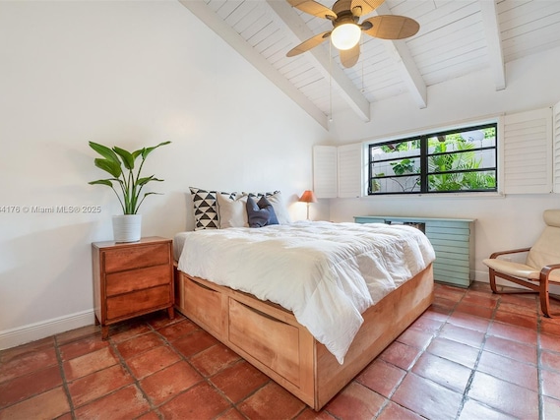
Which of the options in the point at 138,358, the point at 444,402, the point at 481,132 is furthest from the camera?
the point at 481,132

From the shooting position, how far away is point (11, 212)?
81.1 inches

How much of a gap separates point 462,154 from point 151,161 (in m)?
3.89

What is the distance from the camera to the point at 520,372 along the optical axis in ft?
5.07

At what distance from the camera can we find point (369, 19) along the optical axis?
1.85m

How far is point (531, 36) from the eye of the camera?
2.66 m

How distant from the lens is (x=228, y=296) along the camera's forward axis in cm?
189

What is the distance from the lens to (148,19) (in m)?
2.71

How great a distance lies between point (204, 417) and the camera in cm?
132

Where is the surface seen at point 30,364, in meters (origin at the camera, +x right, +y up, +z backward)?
(-1.67, -1.03, -1.82)

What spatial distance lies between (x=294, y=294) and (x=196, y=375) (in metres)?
0.87

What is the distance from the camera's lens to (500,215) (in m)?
3.12

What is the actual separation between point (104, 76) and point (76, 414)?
8.39 feet

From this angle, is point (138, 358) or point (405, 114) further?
point (405, 114)

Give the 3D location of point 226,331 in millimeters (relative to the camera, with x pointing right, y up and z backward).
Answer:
(-383, -885, -1922)

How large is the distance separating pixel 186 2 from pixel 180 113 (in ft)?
4.05

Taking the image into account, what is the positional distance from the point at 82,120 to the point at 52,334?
1800 mm

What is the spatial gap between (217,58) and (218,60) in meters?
0.03

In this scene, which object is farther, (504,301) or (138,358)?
(504,301)

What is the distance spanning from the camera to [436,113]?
11.7 ft

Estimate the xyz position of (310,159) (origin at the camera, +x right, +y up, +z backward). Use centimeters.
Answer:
(53, 87, -453)

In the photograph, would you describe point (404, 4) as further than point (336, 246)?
Yes

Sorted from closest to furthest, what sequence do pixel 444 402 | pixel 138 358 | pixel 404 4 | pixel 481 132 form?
1. pixel 444 402
2. pixel 138 358
3. pixel 404 4
4. pixel 481 132
